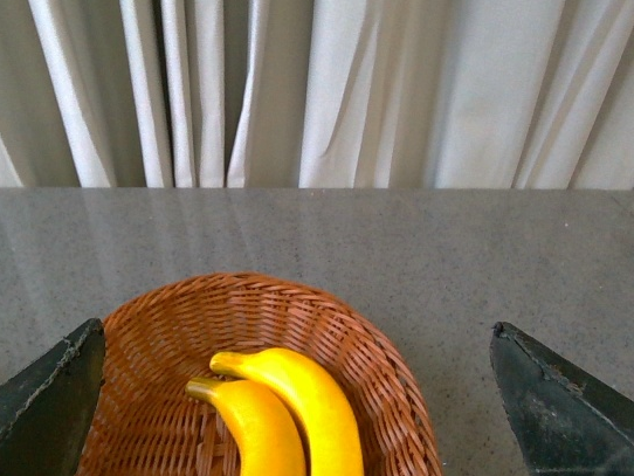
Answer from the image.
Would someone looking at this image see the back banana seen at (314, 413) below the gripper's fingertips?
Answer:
yes
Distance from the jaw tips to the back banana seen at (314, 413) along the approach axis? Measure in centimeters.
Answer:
11.8 centimeters
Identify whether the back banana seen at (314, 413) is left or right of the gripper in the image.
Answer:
right
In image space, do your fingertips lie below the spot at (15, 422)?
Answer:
no
